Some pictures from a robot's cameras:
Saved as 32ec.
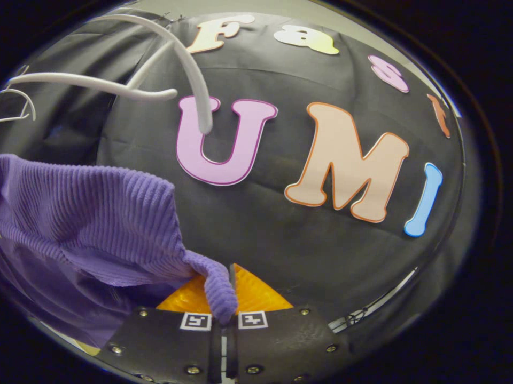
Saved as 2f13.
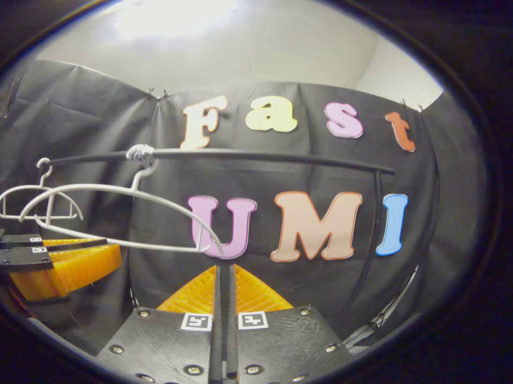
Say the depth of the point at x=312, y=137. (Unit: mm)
674 millimeters

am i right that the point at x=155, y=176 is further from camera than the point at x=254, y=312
yes

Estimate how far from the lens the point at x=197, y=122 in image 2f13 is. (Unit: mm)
789 millimeters

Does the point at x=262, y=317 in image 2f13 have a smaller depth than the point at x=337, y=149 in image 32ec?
yes

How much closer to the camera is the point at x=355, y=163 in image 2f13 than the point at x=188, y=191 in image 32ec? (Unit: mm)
182 millimeters

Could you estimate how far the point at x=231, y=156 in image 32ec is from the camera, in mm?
433 millimeters

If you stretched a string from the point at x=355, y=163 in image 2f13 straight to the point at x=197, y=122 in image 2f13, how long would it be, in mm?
789 millimeters

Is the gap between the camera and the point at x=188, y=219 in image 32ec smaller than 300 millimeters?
no

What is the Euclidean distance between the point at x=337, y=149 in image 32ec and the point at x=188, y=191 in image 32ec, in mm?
425 millimeters

